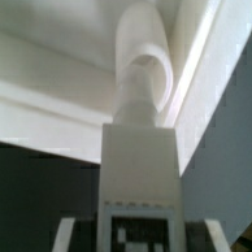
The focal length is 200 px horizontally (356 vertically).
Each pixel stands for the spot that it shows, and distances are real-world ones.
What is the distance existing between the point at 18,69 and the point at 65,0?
0.121 feet

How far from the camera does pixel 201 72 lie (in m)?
0.118

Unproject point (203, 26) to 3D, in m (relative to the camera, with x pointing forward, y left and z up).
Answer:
(0.108, -0.040, 0.029)

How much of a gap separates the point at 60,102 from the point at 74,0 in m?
0.036

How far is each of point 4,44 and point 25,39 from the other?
1.2 centimetres

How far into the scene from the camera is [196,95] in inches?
4.92

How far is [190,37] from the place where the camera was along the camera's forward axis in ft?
0.375

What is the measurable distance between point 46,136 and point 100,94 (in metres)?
0.039

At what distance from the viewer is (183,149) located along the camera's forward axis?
0.482 feet

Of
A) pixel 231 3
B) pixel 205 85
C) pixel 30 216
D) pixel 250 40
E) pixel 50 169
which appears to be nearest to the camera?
pixel 231 3

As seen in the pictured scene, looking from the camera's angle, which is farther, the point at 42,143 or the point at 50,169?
the point at 50,169

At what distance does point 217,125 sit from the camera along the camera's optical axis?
183mm

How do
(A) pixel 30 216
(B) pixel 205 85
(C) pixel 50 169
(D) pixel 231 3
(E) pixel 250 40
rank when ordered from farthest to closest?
1. (A) pixel 30 216
2. (C) pixel 50 169
3. (E) pixel 250 40
4. (B) pixel 205 85
5. (D) pixel 231 3

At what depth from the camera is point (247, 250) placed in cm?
143.3

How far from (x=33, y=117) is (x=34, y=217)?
0.129 meters

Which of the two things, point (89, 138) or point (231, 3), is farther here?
point (89, 138)

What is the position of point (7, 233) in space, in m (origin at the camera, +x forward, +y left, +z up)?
(0.244, 0.141, -0.072)

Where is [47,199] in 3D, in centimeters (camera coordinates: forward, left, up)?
(21.9, 8.4, -4.4)

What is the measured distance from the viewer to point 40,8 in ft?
0.416

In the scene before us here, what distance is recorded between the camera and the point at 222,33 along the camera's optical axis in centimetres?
10.8

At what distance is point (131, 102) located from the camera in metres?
0.086

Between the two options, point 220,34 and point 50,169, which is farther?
point 50,169
